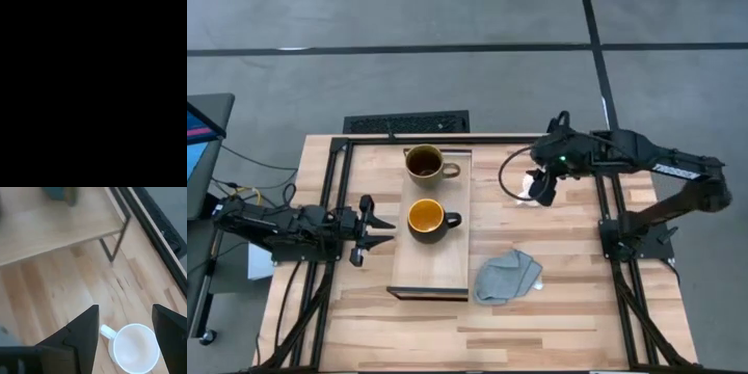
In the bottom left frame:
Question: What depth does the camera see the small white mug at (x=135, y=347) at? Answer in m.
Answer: 0.335

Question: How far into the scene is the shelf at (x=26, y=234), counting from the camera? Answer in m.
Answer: 0.293

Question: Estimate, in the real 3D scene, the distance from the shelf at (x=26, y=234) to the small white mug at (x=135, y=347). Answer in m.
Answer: 0.294

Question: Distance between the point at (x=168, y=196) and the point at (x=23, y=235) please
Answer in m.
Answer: 1.937

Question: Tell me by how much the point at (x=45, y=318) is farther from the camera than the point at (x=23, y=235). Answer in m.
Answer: 0.100

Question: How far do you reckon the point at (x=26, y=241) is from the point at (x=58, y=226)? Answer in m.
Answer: 0.059

